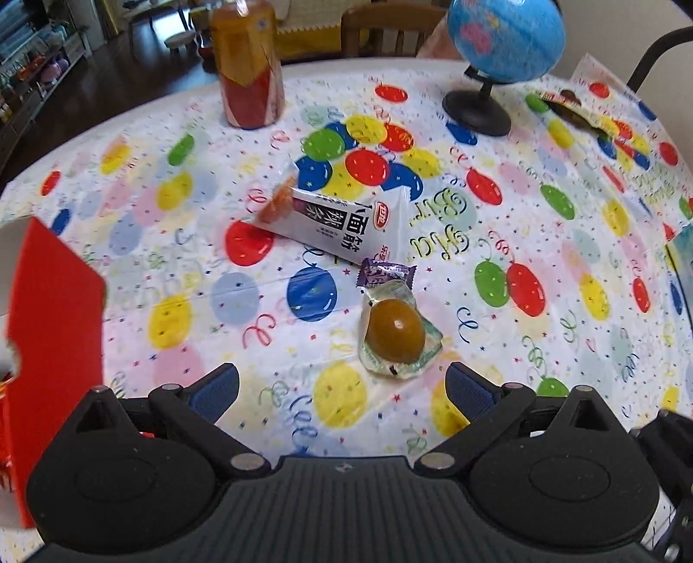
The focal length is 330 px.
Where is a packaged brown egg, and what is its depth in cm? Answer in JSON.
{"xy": [400, 341], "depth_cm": 20.5}
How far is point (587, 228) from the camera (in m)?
0.286
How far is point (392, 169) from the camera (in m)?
0.303
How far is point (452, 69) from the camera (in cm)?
41.3
